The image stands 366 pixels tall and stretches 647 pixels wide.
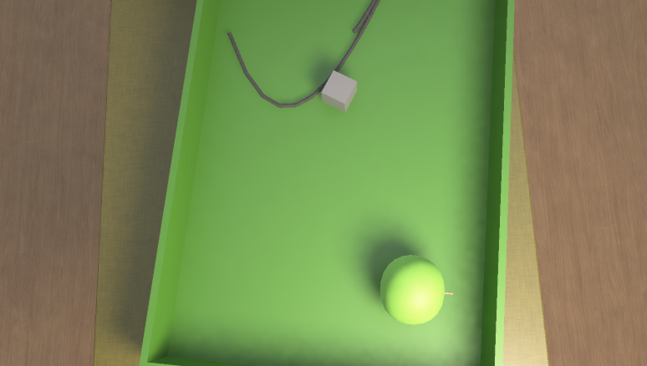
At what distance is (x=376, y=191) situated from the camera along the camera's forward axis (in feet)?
2.444

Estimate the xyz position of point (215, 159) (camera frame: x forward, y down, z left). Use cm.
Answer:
(76.6, -3.2, 14.4)

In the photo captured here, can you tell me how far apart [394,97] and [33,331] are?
1.244 m

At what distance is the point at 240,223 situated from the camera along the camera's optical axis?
74.6 cm

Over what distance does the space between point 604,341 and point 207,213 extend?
1151 mm

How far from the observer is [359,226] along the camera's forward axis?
0.737 metres

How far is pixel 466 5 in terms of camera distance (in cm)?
79.2

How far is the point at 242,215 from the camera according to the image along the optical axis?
748mm

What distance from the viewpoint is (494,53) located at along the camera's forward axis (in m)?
0.766

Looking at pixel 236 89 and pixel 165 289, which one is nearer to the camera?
pixel 165 289

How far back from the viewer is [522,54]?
5.252 feet

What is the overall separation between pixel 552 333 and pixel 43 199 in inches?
55.08

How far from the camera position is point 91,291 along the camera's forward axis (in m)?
1.529

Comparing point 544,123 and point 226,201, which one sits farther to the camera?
point 544,123

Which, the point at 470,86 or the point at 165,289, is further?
the point at 470,86

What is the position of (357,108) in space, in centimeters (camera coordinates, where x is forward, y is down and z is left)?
(77.0, -10.0, -4.5)

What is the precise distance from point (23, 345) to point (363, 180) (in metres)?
1.208
